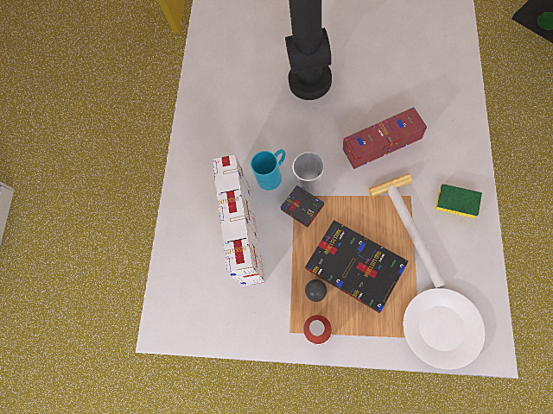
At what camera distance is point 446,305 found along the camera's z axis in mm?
976

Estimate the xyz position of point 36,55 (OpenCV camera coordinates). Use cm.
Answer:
(-131.9, -83.4, 230.6)

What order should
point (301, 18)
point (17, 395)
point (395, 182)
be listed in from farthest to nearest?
point (17, 395) > point (395, 182) > point (301, 18)

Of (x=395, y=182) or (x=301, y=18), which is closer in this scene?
(x=301, y=18)

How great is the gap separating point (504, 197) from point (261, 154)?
3.914ft

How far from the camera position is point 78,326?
1770 millimetres

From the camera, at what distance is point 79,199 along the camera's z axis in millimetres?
1973

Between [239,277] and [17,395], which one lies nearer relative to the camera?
[239,277]

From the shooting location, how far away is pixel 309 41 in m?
1.01

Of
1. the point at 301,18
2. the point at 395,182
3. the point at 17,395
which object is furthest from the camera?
the point at 17,395

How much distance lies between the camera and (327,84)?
1.18 meters

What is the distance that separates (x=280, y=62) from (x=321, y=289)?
699 millimetres

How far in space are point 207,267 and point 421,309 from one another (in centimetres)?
53.1

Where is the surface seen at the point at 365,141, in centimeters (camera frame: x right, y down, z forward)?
(22.9, -16.7, 107.5)

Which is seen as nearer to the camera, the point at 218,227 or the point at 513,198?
the point at 218,227

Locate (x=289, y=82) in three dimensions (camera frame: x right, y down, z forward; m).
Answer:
(0.036, -0.358, 1.202)

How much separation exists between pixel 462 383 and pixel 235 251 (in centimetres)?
113.9

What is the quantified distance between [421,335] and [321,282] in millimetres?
255

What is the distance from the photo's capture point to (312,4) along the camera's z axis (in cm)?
90.1

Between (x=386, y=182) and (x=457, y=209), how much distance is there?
0.18 meters

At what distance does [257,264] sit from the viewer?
0.96m

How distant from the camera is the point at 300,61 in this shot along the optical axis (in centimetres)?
107.0

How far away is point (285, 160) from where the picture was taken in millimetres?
1155
